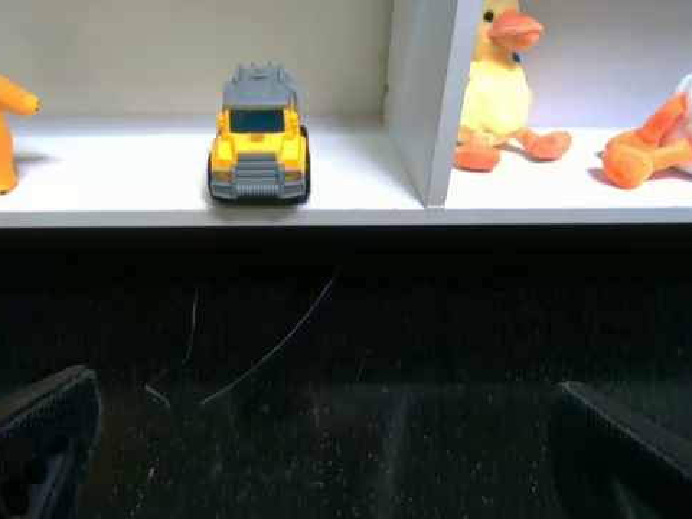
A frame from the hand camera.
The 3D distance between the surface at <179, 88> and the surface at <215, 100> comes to 1.4 inches.
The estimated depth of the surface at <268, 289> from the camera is 14.7 inches.
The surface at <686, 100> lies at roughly 13.1 inches from the camera.
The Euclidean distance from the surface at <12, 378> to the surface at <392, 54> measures 14.7 inches.
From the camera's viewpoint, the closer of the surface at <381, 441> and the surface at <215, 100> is the surface at <381, 441>.
